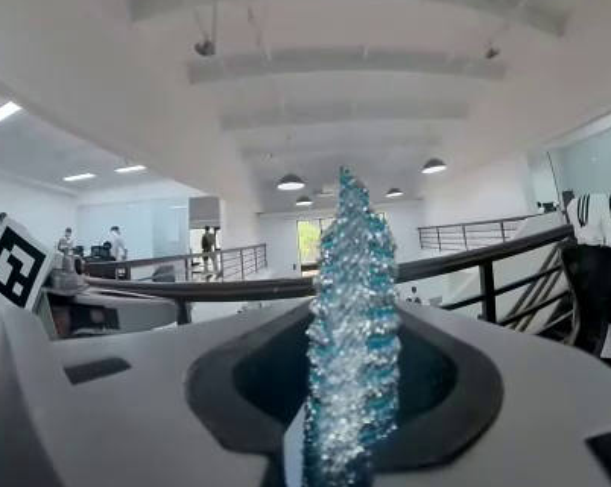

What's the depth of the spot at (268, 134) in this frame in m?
4.68 metres
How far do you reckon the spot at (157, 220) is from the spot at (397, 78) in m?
6.34 metres
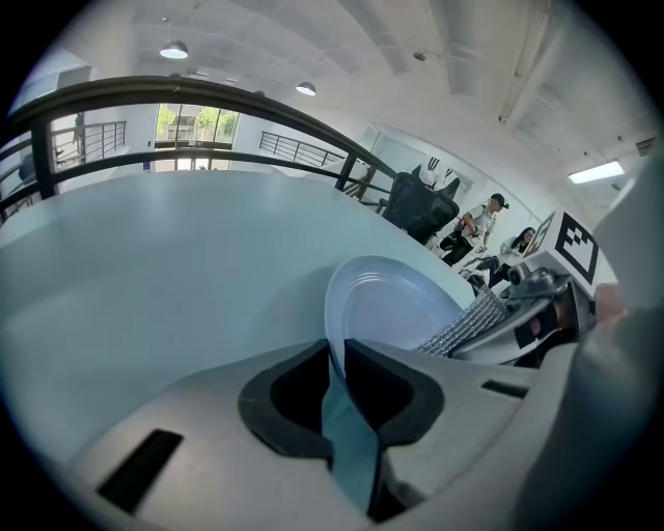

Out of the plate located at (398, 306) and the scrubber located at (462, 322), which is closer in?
the scrubber
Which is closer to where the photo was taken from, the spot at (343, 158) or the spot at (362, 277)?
the spot at (362, 277)
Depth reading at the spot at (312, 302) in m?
0.18 metres
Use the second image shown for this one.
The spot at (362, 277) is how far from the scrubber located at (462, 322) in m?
0.12 metres
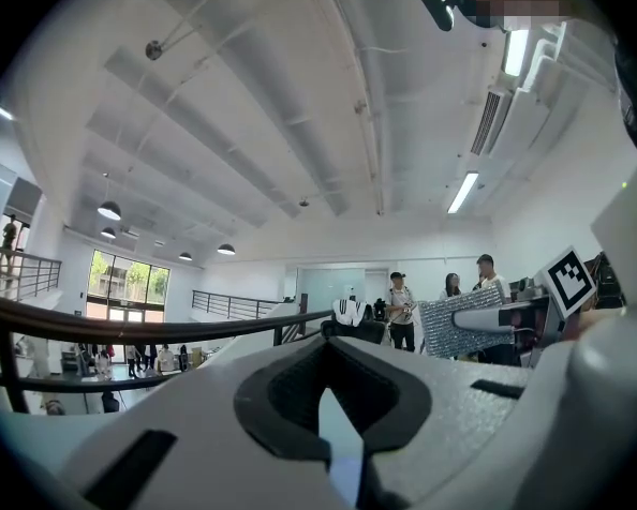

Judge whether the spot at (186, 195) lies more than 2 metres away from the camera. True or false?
true
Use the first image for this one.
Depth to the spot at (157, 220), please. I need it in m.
5.57 metres
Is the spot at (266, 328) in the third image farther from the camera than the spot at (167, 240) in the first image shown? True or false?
false
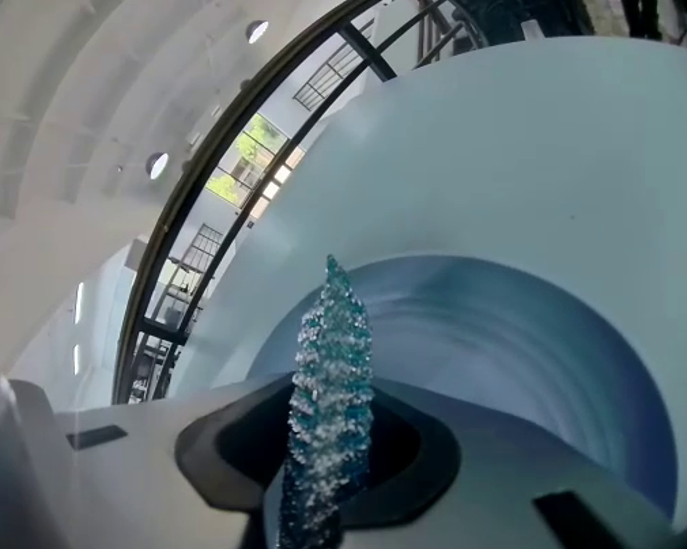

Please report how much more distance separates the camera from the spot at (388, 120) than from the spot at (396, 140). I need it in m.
0.04 metres
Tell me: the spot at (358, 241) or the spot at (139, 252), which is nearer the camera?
the spot at (358, 241)
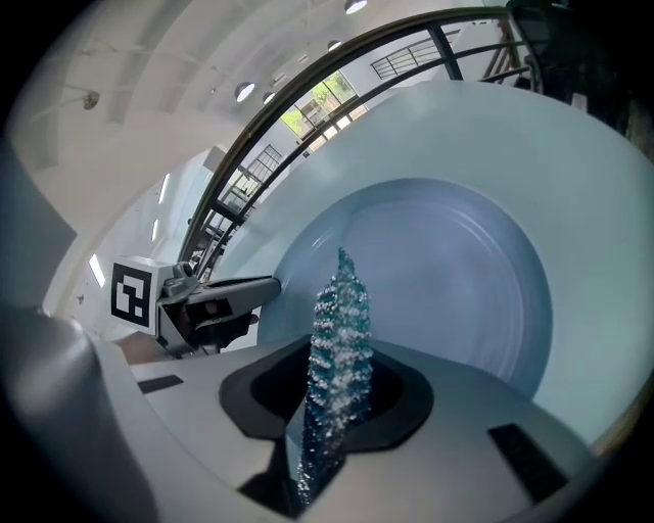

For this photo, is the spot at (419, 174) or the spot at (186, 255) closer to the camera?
the spot at (419, 174)
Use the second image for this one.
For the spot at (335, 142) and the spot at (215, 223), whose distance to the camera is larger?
the spot at (335, 142)
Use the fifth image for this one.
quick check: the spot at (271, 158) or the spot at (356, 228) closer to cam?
the spot at (356, 228)
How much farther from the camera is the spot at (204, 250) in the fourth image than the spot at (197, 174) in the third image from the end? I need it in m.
1.83 metres
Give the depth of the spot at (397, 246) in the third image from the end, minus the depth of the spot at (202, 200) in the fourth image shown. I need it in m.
-1.68 metres
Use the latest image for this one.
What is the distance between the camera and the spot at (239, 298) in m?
0.16 metres
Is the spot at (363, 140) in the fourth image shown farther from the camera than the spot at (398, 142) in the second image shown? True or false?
false
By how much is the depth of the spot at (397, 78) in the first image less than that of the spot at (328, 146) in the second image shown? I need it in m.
1.21 metres
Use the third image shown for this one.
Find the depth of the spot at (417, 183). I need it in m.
2.97 metres
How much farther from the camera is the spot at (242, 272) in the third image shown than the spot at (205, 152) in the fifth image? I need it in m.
2.16 metres
